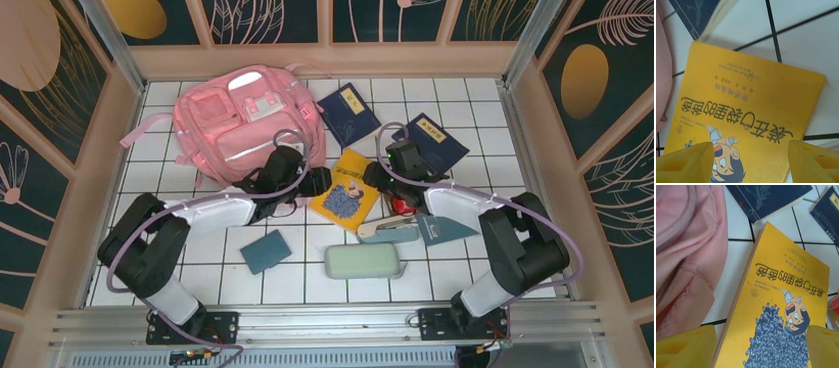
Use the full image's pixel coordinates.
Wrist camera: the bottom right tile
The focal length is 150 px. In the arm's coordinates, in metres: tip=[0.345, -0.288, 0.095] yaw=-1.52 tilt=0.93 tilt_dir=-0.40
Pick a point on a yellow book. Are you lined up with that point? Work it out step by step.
Yellow book: pixel (783, 299)
Spot straight below the gripper: (725, 331)
Error right in the picture ≈ 0.074 m
Error up in the picture ≈ 0.040 m
Picture right, in the arm's axes = (cos(yaw), sin(yaw)) = (cos(-1.52), sin(-1.52)) = (0.051, -0.999)
Picture up, in the arm's axes = (-sin(yaw), cos(yaw)) = (0.999, 0.051)
Move = error right × picture right + error up × picture up = 0.074 × (0.051, -0.999) + 0.040 × (0.999, 0.051) = (0.044, -0.072) m
Goal = tip + move = (0.345, -0.288) + (0.044, -0.072) = (0.389, -0.360) m
Distance to move = √(0.044² + (-0.072)²) = 0.084 m
Lined up (within 0.02 m)? 0.084 ≥ 0.02, so no
